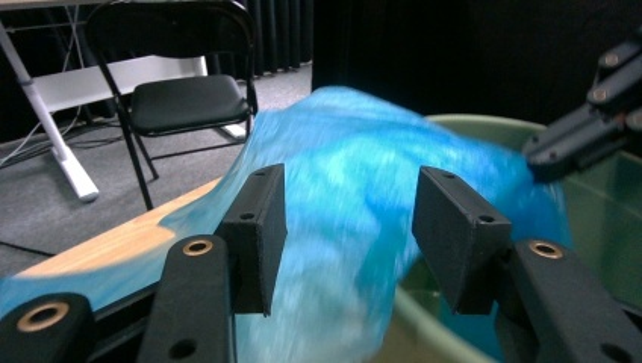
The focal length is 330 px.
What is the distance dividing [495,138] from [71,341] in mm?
295

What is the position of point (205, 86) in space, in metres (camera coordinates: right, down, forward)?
(-0.431, -0.354, 1.221)

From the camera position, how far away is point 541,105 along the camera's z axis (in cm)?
115.1

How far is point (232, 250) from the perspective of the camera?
7.6cm

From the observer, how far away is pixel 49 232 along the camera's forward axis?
47.87 inches

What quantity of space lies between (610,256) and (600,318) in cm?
24.6

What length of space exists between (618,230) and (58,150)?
189.6 cm

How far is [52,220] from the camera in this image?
4.143 feet

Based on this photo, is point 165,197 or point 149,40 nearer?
point 149,40

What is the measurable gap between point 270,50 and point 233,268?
2.588m

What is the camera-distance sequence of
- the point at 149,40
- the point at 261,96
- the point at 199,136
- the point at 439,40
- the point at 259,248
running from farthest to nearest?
1. the point at 261,96
2. the point at 199,136
3. the point at 439,40
4. the point at 149,40
5. the point at 259,248

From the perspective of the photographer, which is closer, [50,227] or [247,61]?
[247,61]

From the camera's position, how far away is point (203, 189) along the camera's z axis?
1.599 feet

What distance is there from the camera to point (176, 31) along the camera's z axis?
88.6 cm

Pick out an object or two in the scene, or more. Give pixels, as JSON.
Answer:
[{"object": "blurred bag", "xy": [349, 142]}]

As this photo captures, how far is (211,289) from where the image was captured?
0.059 meters

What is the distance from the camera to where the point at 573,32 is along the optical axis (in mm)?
1021

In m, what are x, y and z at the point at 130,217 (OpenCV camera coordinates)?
(-0.750, 0.138, 1.291)
